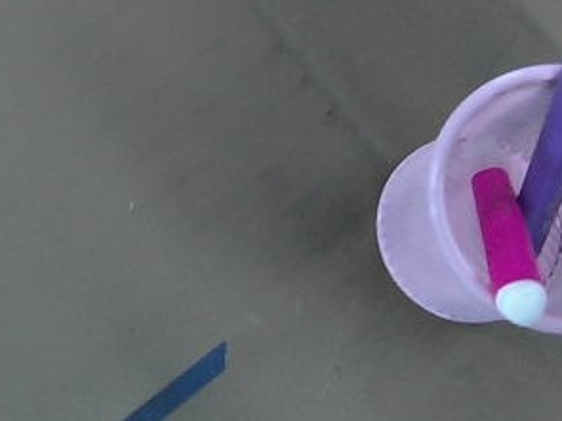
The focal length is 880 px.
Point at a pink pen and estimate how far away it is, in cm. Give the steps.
Location: (517, 286)
Endpoints: (485, 253), (529, 241)
Size in pixels = sqrt((529 - 485)**2 + (253 - 241)**2) = 46 px
True size ~ 1.5 cm
Depth = focal length * true size / size in pixels = 880 * 1.5 / 46 = 28.7 cm
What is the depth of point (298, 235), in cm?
38.8
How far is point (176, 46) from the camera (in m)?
0.397
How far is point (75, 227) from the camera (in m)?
0.383
